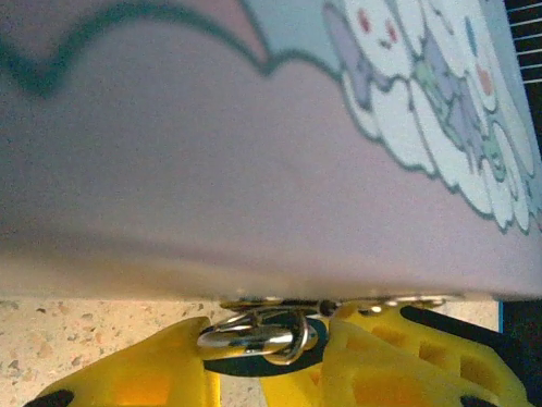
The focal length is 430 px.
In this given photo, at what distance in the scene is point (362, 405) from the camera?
0.072 metres

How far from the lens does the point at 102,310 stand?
0.124m

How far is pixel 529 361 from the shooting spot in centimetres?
12.2

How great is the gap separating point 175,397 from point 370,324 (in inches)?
2.79

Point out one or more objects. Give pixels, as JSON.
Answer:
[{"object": "padlock", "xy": [257, 336]}, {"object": "box", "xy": [237, 148]}]

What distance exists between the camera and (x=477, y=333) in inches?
4.83

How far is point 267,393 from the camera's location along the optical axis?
0.117m

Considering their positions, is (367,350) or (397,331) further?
(397,331)

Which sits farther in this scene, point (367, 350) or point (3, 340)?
point (3, 340)

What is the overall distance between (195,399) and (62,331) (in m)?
0.070

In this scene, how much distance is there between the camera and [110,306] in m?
0.126

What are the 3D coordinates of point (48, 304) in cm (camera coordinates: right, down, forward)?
(-6.0, 2.7, 11.2)

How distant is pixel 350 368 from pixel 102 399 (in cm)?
3.9

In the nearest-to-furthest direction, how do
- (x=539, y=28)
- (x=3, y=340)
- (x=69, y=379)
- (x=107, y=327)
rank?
(x=69, y=379)
(x=3, y=340)
(x=107, y=327)
(x=539, y=28)

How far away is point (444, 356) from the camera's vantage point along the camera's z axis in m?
0.117

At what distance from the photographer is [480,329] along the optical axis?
0.406 feet

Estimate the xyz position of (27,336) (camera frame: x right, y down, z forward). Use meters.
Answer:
(-0.063, 0.035, 0.108)
